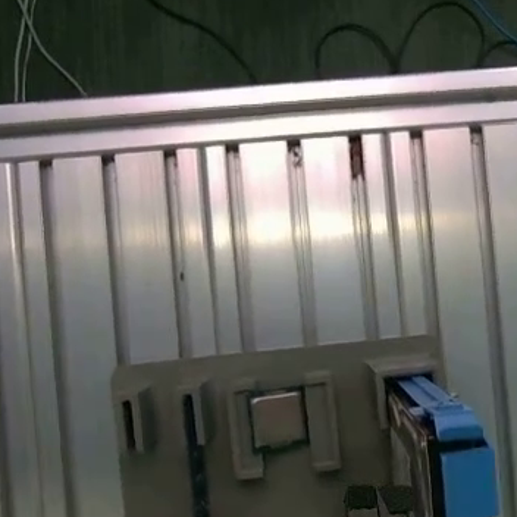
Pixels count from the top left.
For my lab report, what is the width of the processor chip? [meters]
0.031 m
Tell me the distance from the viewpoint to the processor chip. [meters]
0.355 m
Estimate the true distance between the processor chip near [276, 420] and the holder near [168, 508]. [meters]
0.089 m
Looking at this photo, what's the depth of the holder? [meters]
0.361 m
